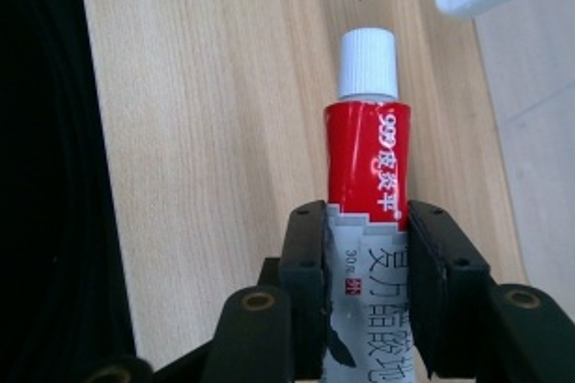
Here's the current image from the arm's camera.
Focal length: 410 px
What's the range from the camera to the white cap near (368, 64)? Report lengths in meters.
I'd estimate 0.087 m.
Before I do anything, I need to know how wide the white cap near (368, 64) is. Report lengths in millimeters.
Maybe 12 mm.
